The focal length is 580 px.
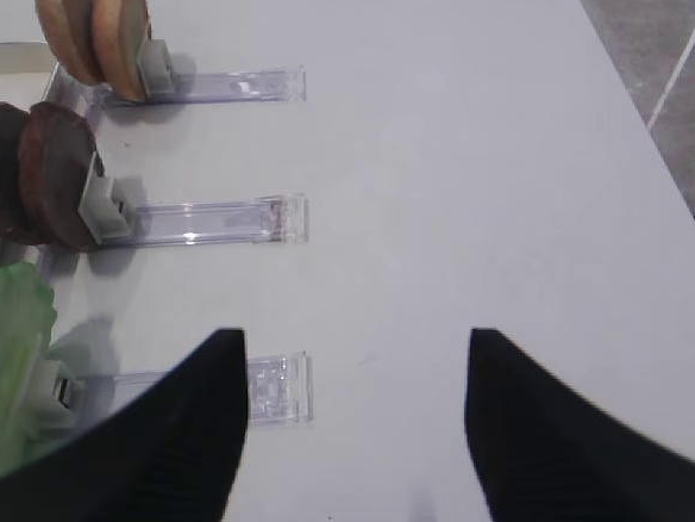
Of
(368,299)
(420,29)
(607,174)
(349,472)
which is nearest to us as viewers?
(349,472)

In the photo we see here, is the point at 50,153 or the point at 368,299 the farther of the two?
the point at 368,299

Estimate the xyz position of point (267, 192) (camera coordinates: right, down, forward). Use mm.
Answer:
(-56, -48, 406)

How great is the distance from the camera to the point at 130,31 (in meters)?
0.39

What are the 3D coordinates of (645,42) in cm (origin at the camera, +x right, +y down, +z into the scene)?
(93.1, -68.3, 179.8)

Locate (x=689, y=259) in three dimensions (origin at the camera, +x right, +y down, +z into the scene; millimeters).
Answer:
(225, -1, 382)

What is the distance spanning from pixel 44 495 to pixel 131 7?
1.308 ft

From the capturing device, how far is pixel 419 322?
34.4cm

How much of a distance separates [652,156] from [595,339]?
17.6 cm

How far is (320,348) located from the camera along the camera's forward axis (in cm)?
33.1

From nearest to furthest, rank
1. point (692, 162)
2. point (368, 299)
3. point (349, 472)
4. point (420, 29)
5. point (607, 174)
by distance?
1. point (349, 472)
2. point (368, 299)
3. point (607, 174)
4. point (420, 29)
5. point (692, 162)

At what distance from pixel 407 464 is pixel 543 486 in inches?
8.87

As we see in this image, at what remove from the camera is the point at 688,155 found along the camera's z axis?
1.52m

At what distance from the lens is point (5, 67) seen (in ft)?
1.53

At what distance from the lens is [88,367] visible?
0.32m

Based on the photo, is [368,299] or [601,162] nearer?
[368,299]

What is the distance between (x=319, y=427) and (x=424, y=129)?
250mm

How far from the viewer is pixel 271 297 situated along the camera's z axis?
35.2 cm

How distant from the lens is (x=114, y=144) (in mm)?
426

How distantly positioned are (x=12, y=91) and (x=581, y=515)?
1.664 ft

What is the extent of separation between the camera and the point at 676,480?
67 mm

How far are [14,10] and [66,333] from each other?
0.36 m

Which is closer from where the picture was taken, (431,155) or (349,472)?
(349,472)
